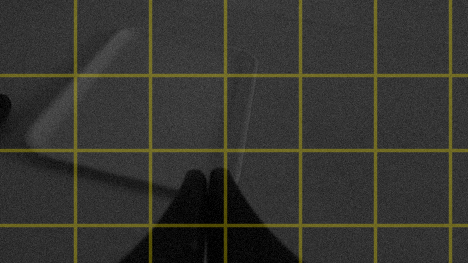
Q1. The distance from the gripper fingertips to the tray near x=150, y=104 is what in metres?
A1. 0.313

